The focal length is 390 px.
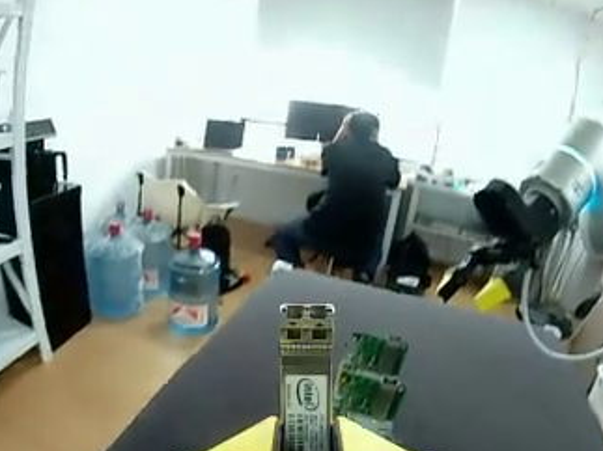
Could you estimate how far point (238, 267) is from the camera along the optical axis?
2.64m

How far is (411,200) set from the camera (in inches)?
103.41

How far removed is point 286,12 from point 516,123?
2085 millimetres

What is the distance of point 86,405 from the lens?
125.0 centimetres

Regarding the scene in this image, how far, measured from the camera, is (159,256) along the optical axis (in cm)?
207.1

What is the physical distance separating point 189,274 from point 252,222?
1.89 meters

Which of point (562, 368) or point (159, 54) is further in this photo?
point (159, 54)

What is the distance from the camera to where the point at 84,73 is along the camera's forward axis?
1938 millimetres

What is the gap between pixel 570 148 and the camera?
466 millimetres

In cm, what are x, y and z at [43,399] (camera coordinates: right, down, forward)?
(-104.4, 66.3, 121.1)

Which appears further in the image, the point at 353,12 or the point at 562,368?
the point at 353,12

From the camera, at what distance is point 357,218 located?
7.234ft

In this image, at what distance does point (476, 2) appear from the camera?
2.54m

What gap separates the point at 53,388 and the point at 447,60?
326.2 centimetres

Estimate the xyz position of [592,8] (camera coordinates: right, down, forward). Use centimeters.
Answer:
(228.6, -184.7, 213.9)

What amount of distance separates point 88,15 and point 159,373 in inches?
79.23

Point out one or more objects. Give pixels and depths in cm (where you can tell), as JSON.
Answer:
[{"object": "green cards", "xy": [376, 379], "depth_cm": 33.6}, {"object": "optical module", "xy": [305, 366]}]

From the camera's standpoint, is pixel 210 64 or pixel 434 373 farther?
pixel 210 64
